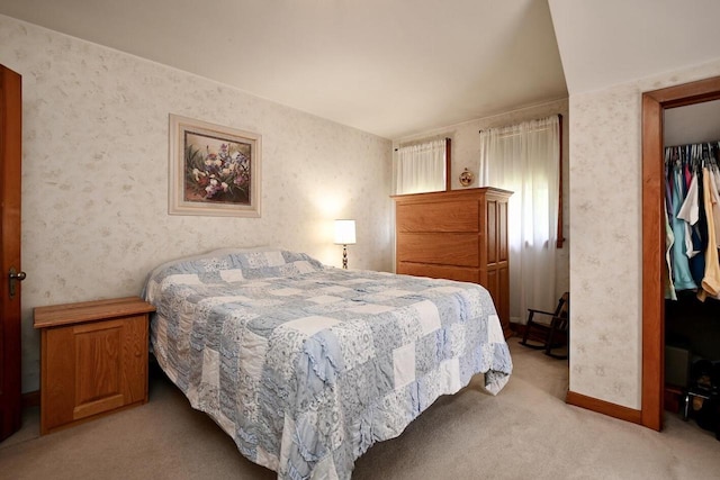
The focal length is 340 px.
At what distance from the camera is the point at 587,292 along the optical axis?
7.39 ft

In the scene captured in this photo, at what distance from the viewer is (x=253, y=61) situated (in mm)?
2783

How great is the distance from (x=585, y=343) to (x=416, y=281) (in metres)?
1.18

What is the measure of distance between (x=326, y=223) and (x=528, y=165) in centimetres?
243

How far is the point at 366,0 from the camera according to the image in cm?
203

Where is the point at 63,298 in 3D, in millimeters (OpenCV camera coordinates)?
(-2106, 416, 2406)

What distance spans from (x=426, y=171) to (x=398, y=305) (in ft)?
10.6

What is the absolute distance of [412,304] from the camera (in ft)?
6.05

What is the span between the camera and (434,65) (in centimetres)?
283

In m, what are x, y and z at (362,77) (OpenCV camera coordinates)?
(0.03, -1.47, 3.05)

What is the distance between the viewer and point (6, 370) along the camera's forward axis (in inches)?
76.8

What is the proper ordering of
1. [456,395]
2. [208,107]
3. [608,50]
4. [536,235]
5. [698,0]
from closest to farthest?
[698,0] < [608,50] < [456,395] < [208,107] < [536,235]

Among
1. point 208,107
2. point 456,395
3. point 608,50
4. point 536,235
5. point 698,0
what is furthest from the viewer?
point 536,235

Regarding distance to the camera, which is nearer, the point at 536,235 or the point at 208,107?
the point at 208,107

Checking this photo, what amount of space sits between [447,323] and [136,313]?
201 cm

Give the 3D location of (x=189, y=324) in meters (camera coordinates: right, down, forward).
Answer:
(-0.98, 0.49, 1.95)

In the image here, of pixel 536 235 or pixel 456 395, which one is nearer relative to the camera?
pixel 456 395

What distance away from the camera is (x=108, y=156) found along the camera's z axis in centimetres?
259

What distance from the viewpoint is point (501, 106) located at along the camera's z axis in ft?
12.4

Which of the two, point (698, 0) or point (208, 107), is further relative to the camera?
point (208, 107)

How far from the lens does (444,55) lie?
2650mm

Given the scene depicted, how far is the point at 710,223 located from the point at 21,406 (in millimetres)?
4517

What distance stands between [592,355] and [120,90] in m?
3.93
